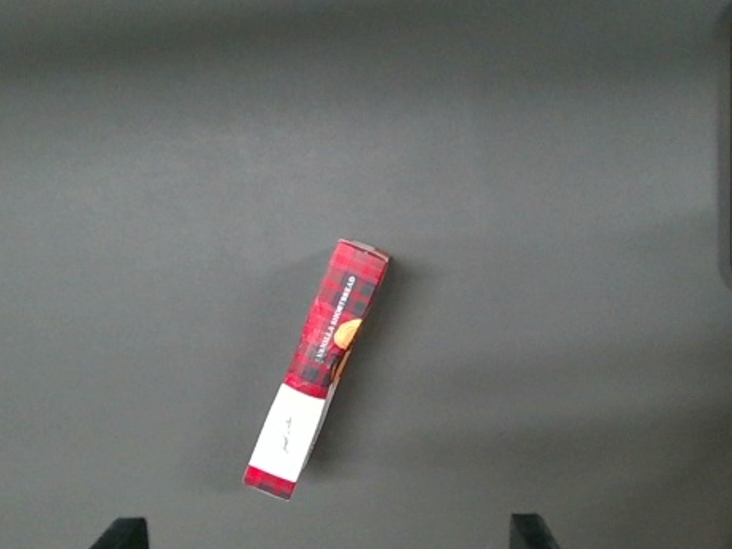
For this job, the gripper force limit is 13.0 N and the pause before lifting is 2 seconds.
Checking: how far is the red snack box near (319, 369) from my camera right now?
18.7 in.
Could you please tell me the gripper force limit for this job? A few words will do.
13.0 N
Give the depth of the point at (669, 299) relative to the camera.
21.2 in.
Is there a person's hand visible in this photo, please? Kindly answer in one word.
No
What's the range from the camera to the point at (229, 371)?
22.0 in.
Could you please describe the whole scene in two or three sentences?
A narrow red plaid box with a white section near one end lies at an angle on a plain grey surface. The words "Vanilla Shortbread" are printed along it, beside a picture of a golden biscuit. Two dark shapes, probably the gripper's fingertips, show at the bottom edge, and another dark shape runs along the right edge.
